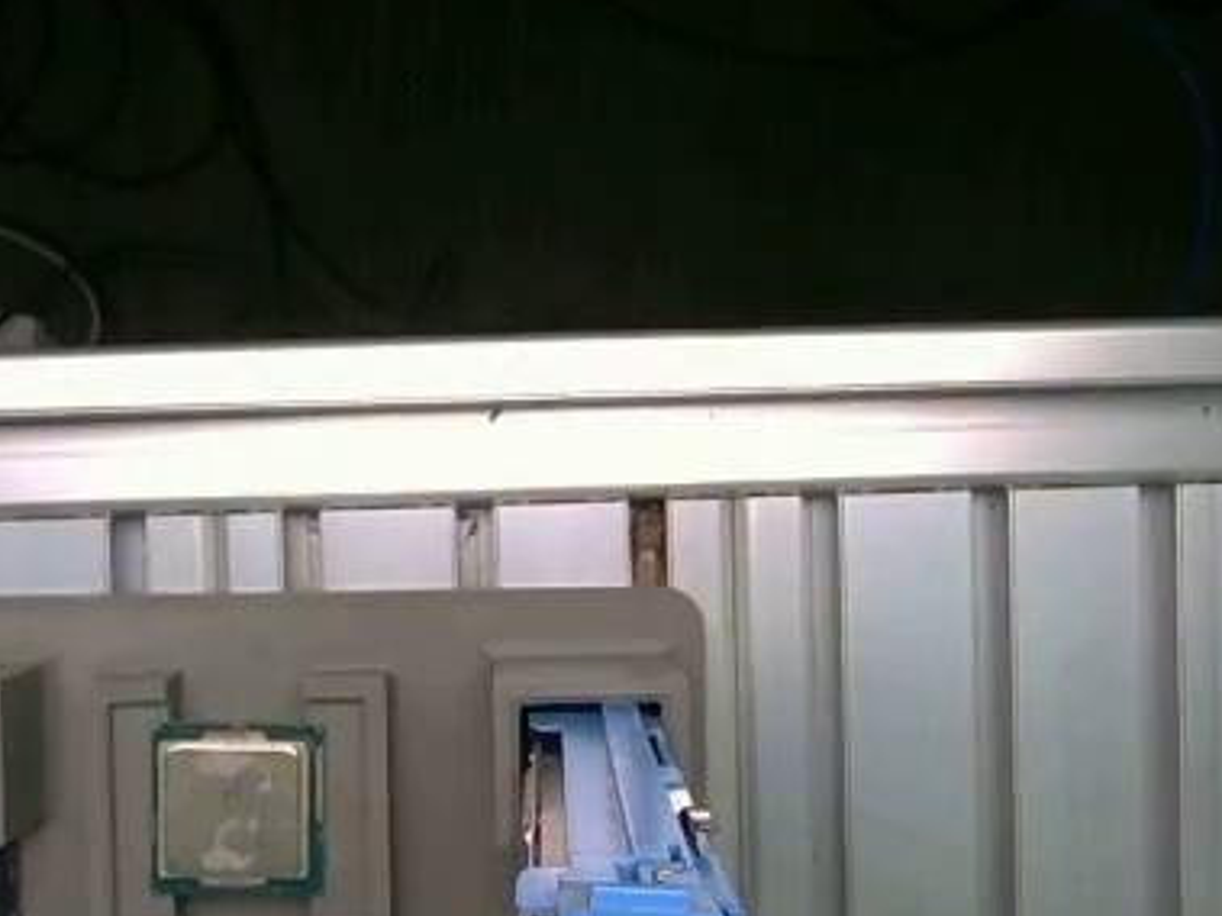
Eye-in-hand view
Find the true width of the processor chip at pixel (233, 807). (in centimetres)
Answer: roughly 3.6 cm
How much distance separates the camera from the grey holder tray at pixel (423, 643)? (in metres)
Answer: roughly 0.286 m
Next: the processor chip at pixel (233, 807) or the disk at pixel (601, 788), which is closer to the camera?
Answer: the disk
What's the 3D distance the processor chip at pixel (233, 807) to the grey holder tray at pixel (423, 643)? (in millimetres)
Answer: roughly 54 mm
